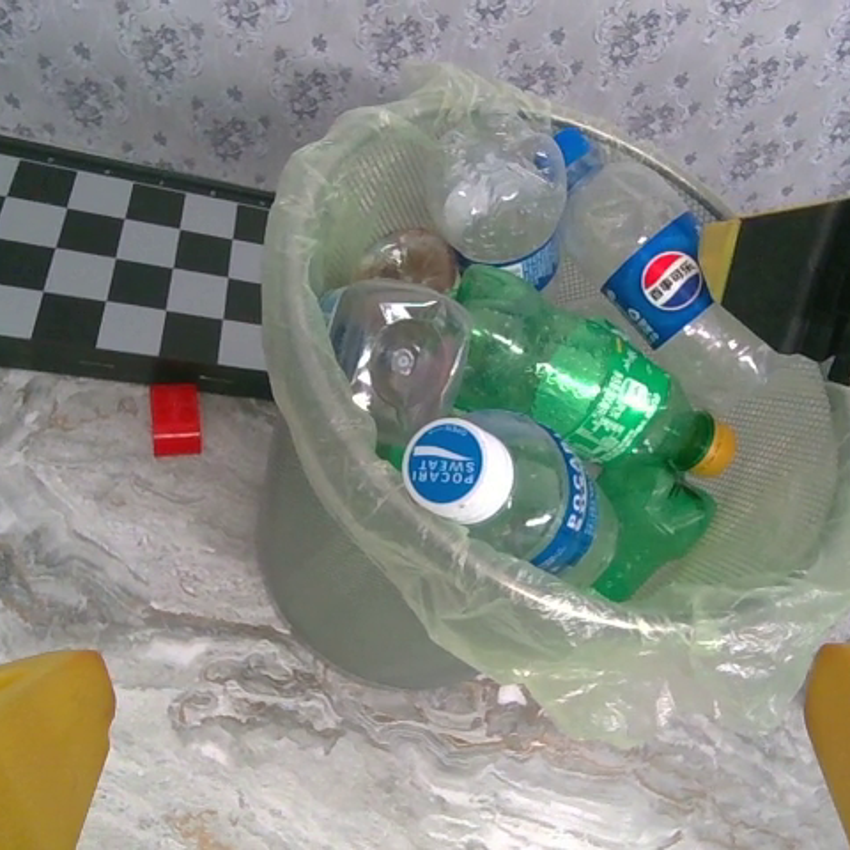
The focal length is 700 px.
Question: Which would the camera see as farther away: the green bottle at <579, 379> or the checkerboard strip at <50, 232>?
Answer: the checkerboard strip

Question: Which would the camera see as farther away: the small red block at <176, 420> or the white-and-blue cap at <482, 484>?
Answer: the small red block

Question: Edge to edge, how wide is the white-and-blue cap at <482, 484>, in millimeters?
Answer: about 36 mm

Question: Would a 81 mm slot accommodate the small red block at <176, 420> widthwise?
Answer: yep

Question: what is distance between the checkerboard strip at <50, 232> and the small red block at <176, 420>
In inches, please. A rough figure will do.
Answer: about 7 in

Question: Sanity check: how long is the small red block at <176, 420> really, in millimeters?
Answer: about 52 mm

